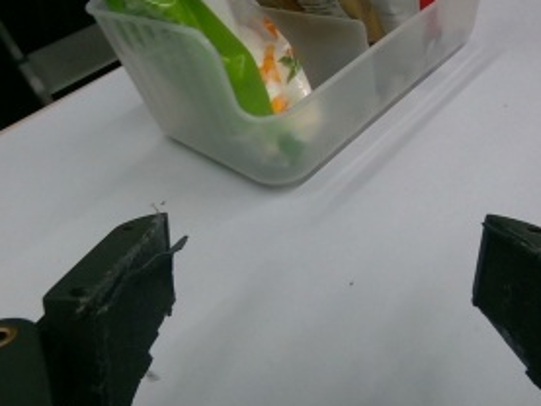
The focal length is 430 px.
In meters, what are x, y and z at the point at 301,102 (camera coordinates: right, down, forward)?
(0.015, -0.047, 0.199)

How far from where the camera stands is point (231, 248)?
0.213m

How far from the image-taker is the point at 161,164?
27.9 cm

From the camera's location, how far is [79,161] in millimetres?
305

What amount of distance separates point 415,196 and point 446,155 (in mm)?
37

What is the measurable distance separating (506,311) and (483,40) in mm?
291

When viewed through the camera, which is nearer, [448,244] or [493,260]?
[493,260]

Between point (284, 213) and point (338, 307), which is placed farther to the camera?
point (284, 213)

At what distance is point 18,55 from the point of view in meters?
1.391

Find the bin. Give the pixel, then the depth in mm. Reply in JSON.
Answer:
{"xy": [284, 125], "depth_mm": 200}

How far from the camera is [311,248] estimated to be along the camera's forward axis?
0.663ft

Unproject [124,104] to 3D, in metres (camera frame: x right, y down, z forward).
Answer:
(-0.120, -0.081, 0.355)

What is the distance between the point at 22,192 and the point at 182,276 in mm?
157

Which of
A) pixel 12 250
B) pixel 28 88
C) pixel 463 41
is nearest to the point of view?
pixel 12 250

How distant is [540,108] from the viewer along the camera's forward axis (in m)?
0.243

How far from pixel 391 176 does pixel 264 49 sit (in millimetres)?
95

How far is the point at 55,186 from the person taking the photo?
0.289 meters

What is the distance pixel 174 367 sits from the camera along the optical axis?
0.173 m
